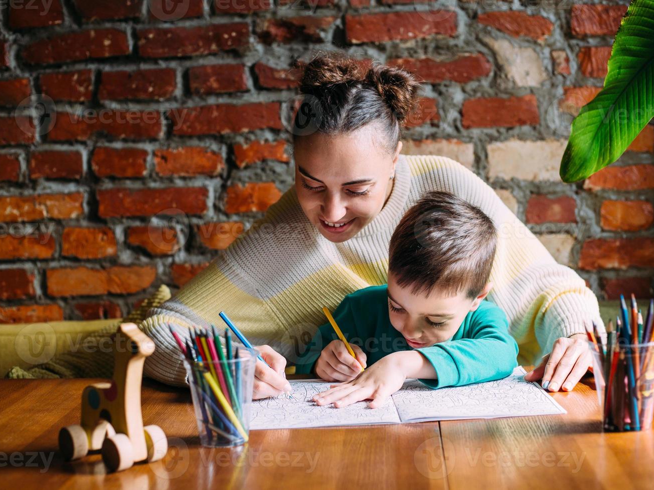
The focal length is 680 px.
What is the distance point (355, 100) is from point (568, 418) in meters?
0.65

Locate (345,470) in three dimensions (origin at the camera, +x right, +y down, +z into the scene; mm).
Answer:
(19, 237, 714)

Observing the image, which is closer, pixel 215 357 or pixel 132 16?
pixel 215 357

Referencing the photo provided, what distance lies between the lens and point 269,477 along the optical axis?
71cm

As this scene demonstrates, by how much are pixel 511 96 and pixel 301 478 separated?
1.23 m

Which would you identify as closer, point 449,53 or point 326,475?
point 326,475

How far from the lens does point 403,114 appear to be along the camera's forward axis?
1.29 metres

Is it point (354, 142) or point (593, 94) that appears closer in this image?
point (354, 142)

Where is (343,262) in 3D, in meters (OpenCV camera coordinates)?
(0.03, 0.04, 1.38)

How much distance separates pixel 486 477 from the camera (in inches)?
26.9

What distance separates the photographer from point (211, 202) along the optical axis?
5.68 feet

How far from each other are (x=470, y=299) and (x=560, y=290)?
9.6 inches

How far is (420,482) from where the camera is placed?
2.22ft

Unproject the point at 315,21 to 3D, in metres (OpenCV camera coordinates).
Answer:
(-0.03, -0.55, 1.67)

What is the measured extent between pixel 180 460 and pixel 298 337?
623 millimetres

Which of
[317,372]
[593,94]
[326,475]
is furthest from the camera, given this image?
[593,94]

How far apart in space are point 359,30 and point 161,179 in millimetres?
619

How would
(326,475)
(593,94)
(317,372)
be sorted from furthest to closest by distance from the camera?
(593,94) > (317,372) > (326,475)

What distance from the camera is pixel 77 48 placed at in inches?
67.5

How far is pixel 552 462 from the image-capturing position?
71cm

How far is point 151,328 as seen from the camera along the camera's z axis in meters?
1.16

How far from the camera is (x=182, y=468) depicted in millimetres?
744

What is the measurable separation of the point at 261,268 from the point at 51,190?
725 millimetres
